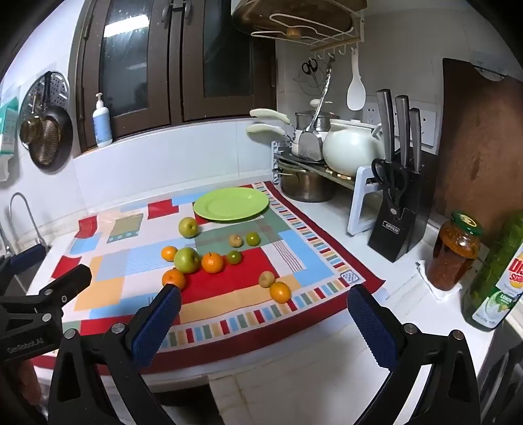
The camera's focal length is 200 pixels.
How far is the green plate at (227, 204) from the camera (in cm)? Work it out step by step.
True size ≈ 22.1 cm
Opposite edges: (193, 206), (268, 202)
Size in pixels = √((268 − 193)² + (206 − 202)²) = 75 px
Distance = focal length × true size ÷ size in pixels = 200 × 22.1 ÷ 75 = 58.9 cm
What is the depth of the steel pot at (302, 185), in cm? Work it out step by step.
True size ≈ 18.0 cm
Opposite edges: (280, 176), (332, 197)
Size in pixels = √((332 − 280)² + (197 − 176)²) = 56 px
Distance = focal length × true size ÷ size in pixels = 200 × 18.0 ÷ 56 = 64.3 cm
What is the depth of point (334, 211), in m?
0.565
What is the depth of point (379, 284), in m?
0.315
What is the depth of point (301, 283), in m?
0.336
